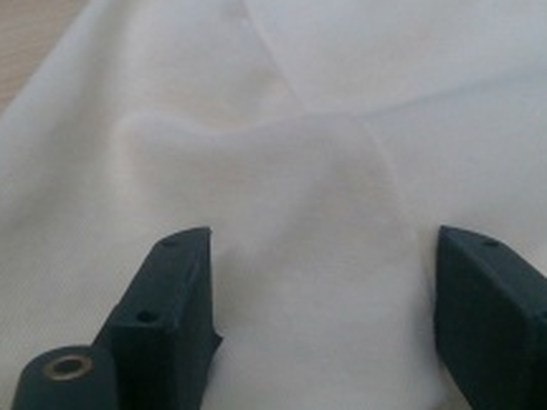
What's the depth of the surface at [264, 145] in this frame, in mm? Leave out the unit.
118

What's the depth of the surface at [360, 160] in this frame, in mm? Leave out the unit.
115

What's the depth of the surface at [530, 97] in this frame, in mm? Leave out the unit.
129

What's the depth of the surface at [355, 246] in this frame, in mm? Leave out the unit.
103

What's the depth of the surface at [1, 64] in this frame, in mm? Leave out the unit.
148

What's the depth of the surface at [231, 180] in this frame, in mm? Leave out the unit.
112

